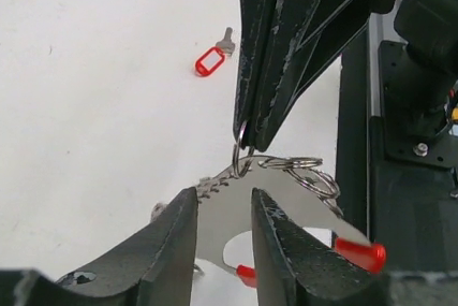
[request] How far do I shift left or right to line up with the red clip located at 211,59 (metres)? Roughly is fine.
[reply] 0.02 m left
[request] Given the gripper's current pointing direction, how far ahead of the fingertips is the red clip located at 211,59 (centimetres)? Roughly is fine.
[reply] about 32 cm
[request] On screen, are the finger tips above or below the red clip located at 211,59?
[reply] below
